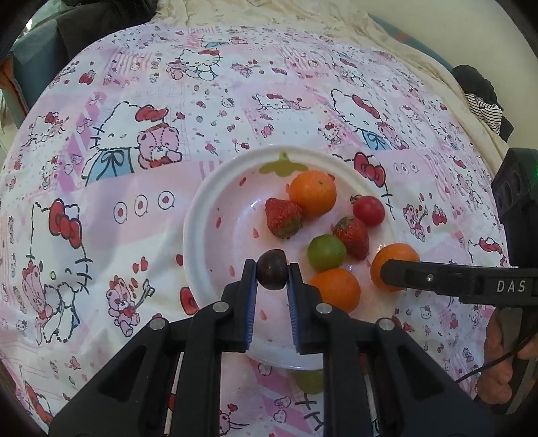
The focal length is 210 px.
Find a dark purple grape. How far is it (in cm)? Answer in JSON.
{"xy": [272, 273], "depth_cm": 10.9}
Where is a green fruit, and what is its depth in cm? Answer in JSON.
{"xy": [325, 252], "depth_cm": 15.9}
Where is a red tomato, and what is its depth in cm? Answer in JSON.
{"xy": [369, 209], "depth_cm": 18.0}
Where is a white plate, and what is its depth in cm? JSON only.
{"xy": [201, 215], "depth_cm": 15.2}
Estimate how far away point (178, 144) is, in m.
0.17
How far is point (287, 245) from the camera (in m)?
0.18
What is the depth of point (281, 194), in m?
0.20
